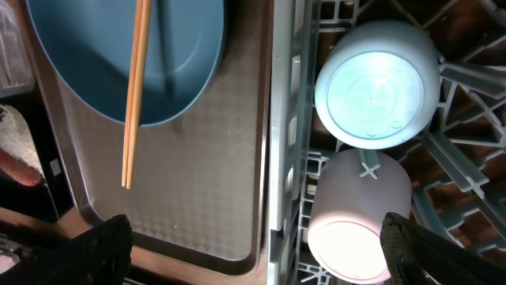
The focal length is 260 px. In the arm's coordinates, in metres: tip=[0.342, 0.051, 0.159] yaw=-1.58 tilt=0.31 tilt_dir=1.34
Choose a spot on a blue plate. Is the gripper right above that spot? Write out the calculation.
Blue plate: pixel (83, 27)
Spot straight below the gripper: (286, 157)
Gap right in the picture ≈ -0.237 m
Gap up in the picture ≈ 0.083 m
Picture right, in the arm's axes = (cos(yaw), sin(yaw)) = (cos(-1.58), sin(-1.58)) = (-0.009, -1.000)
Picture up, in the arm's axes = (-sin(yaw), cos(yaw)) = (1.000, -0.009)
Move = gap right × picture right + gap up × picture up = -0.237 × (-0.009, -1.000) + 0.083 × (1.000, -0.009) = (0.085, 0.236) m
New position = tip + move = (0.342, 0.051) + (0.085, 0.236) = (0.427, 0.287) m
Length of the move = √(0.085² + 0.236²) = 0.251 m
Lined up (within 0.02 m)? 0.251 ≥ 0.02, so no
